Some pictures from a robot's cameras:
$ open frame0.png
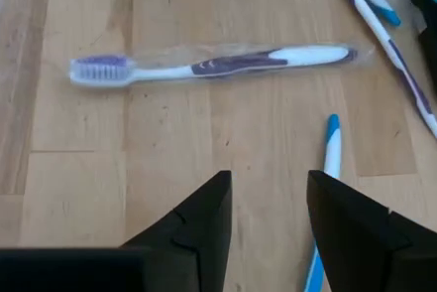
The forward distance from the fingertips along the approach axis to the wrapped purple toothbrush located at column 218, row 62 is 10 centimetres.
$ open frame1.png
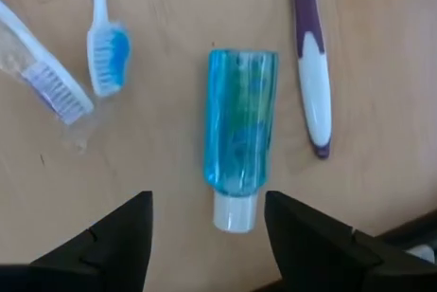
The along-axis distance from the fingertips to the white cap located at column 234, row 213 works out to 4 centimetres.
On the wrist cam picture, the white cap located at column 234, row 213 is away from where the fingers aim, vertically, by 3 centimetres down.
